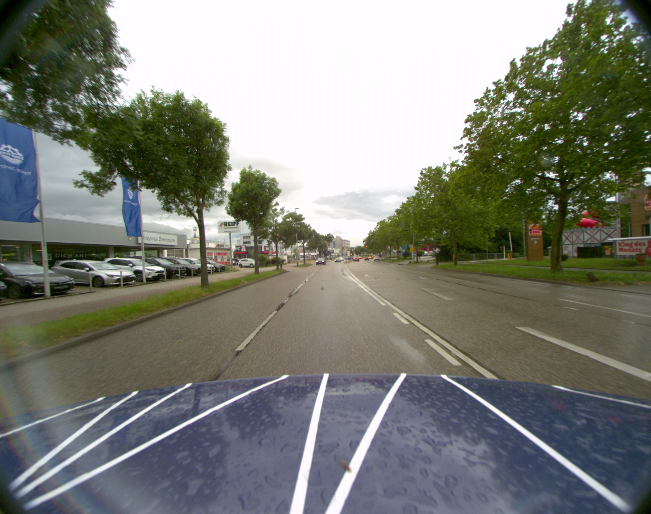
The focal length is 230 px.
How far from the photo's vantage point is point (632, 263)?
14849 mm

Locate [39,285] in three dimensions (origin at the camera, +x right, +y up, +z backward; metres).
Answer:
(-12.22, -1.11, -9.73)

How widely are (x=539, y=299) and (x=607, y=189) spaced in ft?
44.2

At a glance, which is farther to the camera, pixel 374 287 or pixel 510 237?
pixel 510 237

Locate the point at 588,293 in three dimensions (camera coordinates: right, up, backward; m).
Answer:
(10.25, -1.31, -8.94)

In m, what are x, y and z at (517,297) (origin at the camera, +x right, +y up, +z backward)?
(7.03, -1.39, -8.45)

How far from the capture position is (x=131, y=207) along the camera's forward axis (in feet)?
45.6

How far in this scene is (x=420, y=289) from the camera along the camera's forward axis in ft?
36.3

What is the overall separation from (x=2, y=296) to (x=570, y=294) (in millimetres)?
21614

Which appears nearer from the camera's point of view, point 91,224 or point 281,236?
point 91,224

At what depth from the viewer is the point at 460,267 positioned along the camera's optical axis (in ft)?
74.2

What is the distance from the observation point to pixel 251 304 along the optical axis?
28.2 feet

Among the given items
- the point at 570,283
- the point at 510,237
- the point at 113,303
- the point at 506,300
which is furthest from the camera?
the point at 510,237

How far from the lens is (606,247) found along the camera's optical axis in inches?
803

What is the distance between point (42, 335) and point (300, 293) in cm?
772

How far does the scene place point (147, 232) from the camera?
20896 millimetres

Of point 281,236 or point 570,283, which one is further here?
point 281,236

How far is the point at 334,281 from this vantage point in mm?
15429

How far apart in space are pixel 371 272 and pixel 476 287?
11718 millimetres

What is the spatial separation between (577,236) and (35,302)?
37596 mm

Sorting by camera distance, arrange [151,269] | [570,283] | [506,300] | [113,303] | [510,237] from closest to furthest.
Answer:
[506,300], [113,303], [570,283], [151,269], [510,237]

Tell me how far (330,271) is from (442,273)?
11.1m

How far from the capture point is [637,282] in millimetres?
9506
